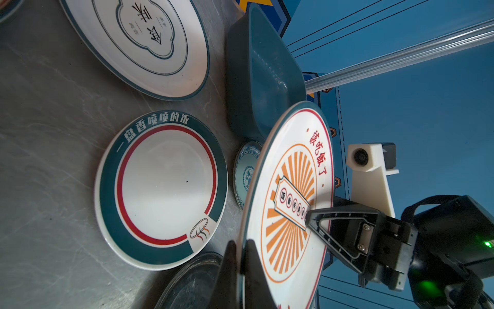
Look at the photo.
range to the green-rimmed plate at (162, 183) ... 22.3 centimeters
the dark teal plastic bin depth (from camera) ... 48.8 centimeters
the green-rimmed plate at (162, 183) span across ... 17.8 centimeters
